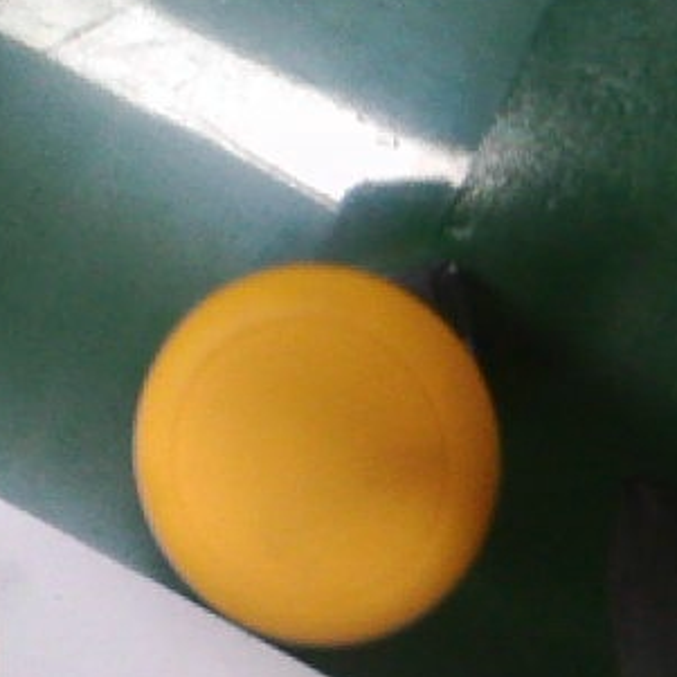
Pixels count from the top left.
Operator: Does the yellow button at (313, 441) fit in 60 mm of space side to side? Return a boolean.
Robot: true
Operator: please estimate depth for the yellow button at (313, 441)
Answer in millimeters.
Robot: It's roughly 111 mm from the lens.
